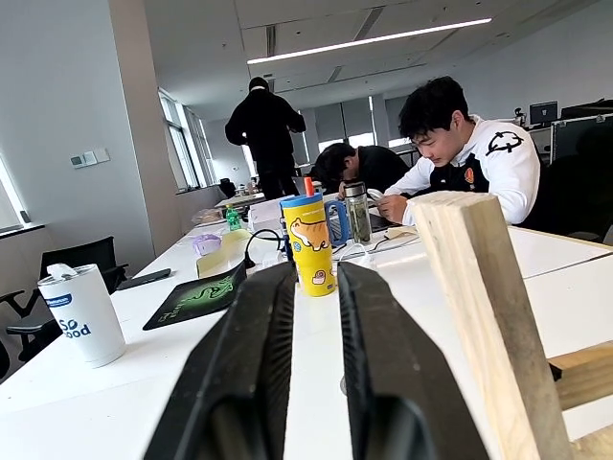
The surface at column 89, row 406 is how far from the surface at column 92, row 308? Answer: Approximately 15.7cm
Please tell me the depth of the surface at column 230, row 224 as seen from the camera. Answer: Approximately 142.2cm
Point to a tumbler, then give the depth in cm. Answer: column 311, row 241, 56.2cm
